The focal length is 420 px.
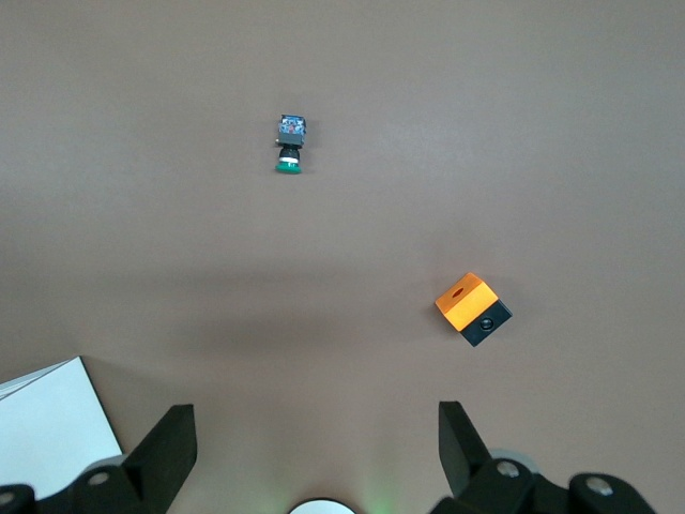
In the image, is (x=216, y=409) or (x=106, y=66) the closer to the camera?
(x=106, y=66)

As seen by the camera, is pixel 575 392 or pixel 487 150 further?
pixel 575 392

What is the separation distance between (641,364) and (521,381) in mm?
189

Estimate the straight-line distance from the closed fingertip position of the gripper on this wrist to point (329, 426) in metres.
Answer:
0.57

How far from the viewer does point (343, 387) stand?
2.216 ft

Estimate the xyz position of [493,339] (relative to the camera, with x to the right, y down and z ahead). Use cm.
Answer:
(23.6, 12.9, 65.4)

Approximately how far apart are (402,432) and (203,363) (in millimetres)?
347

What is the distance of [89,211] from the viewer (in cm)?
64.5

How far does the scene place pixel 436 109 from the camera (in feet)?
1.98

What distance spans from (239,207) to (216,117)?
137mm

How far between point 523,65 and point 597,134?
148mm

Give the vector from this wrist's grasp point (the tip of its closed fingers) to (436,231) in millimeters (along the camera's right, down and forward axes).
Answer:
(150, -101, 468)

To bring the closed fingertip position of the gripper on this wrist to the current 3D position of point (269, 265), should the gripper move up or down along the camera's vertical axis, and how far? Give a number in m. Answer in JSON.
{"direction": "up", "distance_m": 0.050}

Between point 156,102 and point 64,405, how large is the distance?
0.47 m

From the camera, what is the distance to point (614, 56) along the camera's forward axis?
58.3 centimetres

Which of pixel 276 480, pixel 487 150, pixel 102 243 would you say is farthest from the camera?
pixel 276 480

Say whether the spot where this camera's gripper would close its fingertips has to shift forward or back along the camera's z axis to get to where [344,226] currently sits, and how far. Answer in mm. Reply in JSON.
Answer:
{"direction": "forward", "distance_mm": 472}

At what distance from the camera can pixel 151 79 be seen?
0.61 metres

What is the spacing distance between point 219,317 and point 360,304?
226mm

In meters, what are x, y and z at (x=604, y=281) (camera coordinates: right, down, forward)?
(0.399, 0.035, 0.633)

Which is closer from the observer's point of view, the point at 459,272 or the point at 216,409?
the point at 459,272

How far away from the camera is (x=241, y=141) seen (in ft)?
2.04

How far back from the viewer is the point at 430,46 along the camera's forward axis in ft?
1.94

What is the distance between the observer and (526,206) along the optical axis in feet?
2.04

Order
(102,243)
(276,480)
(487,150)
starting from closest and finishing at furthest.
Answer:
(487,150) → (102,243) → (276,480)

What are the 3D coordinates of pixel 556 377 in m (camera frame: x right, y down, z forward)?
(0.339, 0.191, 0.660)

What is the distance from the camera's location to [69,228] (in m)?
0.65
